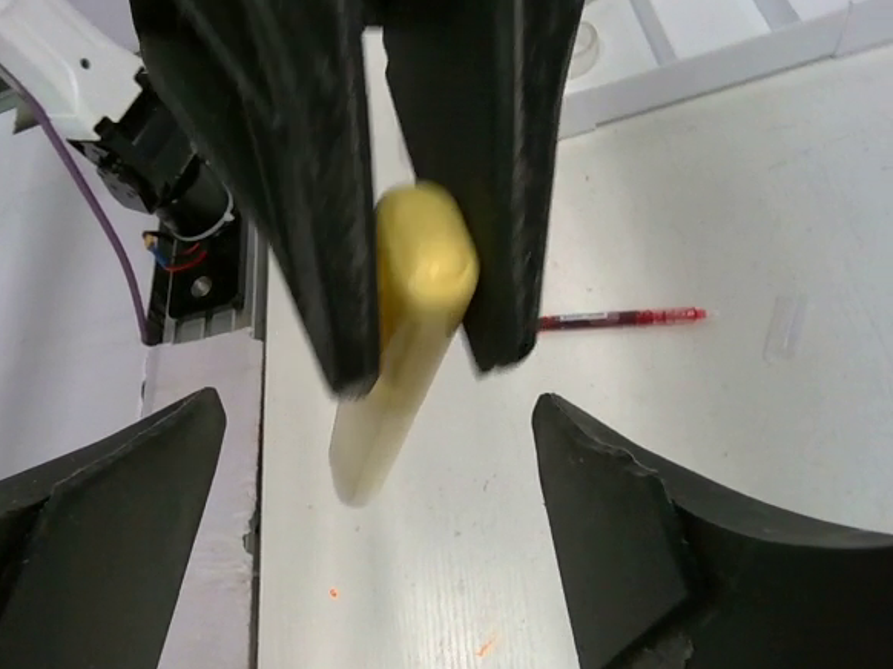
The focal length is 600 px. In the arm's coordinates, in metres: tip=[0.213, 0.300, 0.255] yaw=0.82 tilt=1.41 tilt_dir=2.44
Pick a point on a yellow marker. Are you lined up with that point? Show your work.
Yellow marker: at (427, 258)
Spot straight below the gripper: (511, 563)
Gap right in the image ≈ 0.028 m, ignoring height (the point only appears left of the landing spot because of the viewpoint)
Gap up in the image ≈ -0.005 m, ignoring height (the point only appears above the landing spot because of the viewpoint)
Image right, in the arm's axes = (cos(yaw), sin(yaw)) = (cos(0.82), sin(0.82)) = (0.682, 0.731)
Image up, in the arm's axes = (-sin(yaw), cos(yaw)) = (-0.731, 0.682)
Move = gap right × image right + gap up × image up = 0.028 × (0.682, 0.731) + (-0.005) × (-0.731, 0.682) = (0.023, 0.017) m
New position = tip + move = (0.213, 0.300) + (0.023, 0.017) = (0.236, 0.317) m
Distance to move = √(0.023² + 0.017²) = 0.029 m
Lined up (within 0.02 m)? 0.029 ≥ 0.02, so no
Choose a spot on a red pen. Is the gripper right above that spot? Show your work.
Red pen: at (689, 315)
Spot straight below the gripper: (511, 563)
Gap right in the image ≈ 0.123 m
Gap up in the image ≈ 0.138 m
Image right, in the arm's axes = (cos(yaw), sin(yaw)) = (cos(0.82), sin(0.82)) = (0.682, 0.731)
Image up, in the arm's axes = (-sin(yaw), cos(yaw)) = (-0.731, 0.682)
Move = gap right × image right + gap up × image up = 0.123 × (0.682, 0.731) + 0.138 × (-0.731, 0.682) = (-0.017, 0.184) m
New position = tip + move = (0.213, 0.300) + (-0.017, 0.184) = (0.196, 0.484) m
Distance to move = √((-0.017)² + 0.184²) = 0.185 m
Lined up (within 0.02 m)? 0.185 ≥ 0.02, so no
